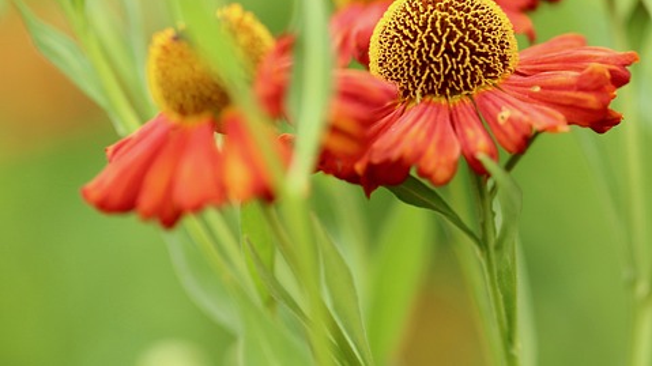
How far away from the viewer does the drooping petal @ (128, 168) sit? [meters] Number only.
0.244
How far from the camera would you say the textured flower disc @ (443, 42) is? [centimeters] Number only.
27.4
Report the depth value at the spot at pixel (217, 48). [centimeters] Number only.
21.8
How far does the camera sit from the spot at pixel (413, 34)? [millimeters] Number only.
275
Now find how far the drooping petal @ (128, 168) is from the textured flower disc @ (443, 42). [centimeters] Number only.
5.3
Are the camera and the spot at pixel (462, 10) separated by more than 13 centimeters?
Yes.
